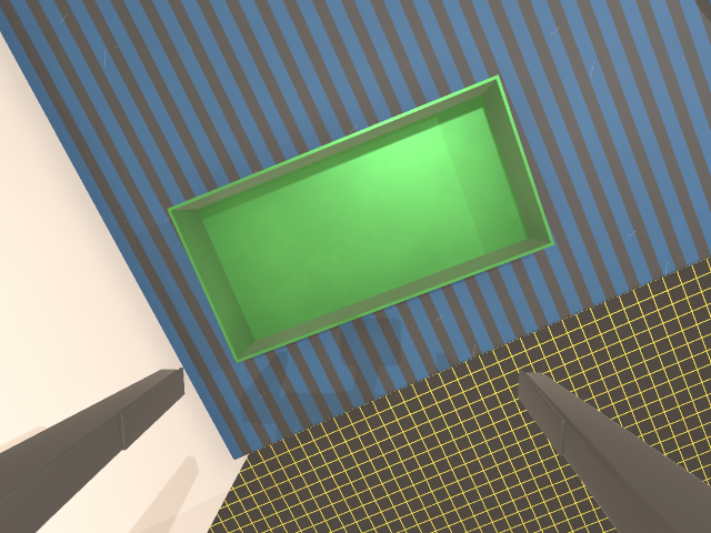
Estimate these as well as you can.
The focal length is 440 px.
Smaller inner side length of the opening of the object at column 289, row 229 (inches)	4.5 inches
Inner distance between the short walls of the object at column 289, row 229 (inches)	9.2 inches
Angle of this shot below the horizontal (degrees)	81 deg
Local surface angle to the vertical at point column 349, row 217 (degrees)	90 deg
